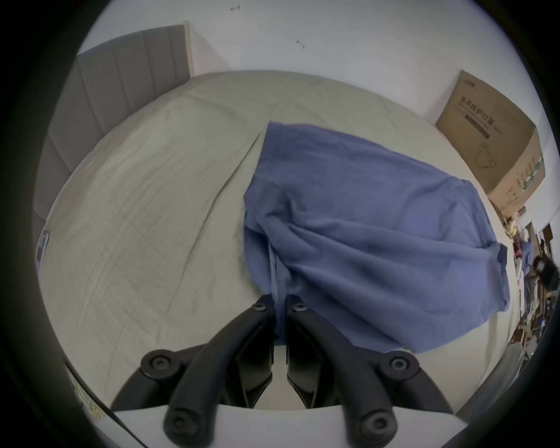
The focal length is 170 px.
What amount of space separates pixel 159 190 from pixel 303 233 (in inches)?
7.08

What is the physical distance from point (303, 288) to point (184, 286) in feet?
0.335

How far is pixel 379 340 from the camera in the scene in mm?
111

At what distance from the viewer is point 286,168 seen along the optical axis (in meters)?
0.191

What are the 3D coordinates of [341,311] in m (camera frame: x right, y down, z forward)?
(0.053, 0.075, 0.124)

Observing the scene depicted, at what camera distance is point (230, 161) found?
0.196 meters

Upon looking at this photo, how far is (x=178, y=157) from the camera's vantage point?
19.8 cm

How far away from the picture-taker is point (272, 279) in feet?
0.397

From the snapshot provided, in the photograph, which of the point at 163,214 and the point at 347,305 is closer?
the point at 347,305

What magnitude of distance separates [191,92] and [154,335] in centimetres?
64.4

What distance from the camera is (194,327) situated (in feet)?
0.345

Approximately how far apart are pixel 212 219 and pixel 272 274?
3.17 inches

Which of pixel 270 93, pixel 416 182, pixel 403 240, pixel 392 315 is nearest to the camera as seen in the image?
pixel 392 315

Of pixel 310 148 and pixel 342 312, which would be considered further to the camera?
pixel 310 148

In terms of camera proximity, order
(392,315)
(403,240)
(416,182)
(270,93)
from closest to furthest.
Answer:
(392,315)
(403,240)
(416,182)
(270,93)

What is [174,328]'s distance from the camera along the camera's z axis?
0.102 m

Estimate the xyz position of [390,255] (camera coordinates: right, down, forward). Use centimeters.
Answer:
(11.4, 3.2, 14.5)

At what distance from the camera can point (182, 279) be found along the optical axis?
0.123 m

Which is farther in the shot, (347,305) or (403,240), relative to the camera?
(403,240)

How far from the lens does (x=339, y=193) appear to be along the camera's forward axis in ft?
0.583

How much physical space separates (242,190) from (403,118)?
0.678 meters

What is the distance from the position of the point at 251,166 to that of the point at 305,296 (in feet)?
0.515

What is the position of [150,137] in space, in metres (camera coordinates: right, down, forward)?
(-0.255, -0.171, 0.230)
